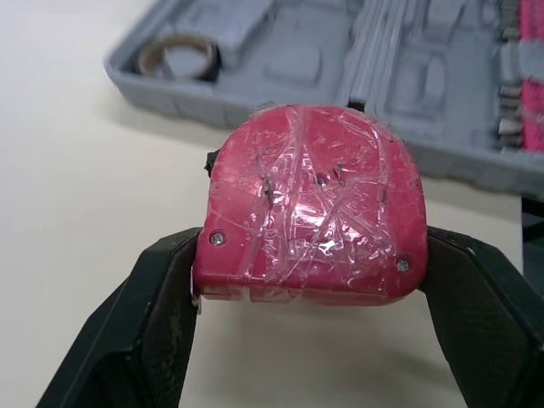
<question>Estimate depth: point (x=491, y=142). (Unit: centimeters) Number only.</question>
<answer>16.0</answer>
<question>distance from camera to point (x=315, y=26), in centimeters? Number only.</question>
<answer>20.6</answer>
<question>distance from camera to point (x=209, y=199), in centimeters? Number only.</question>
<answer>9.3</answer>
<question>How far does point (x=453, y=342) lie from the point of view of this shot, in centimeters? Number only.</question>
<answer>7.8</answer>
<question>Depth reading at point (x=264, y=151), in centimeters? Number only.</question>
<answer>9.7</answer>
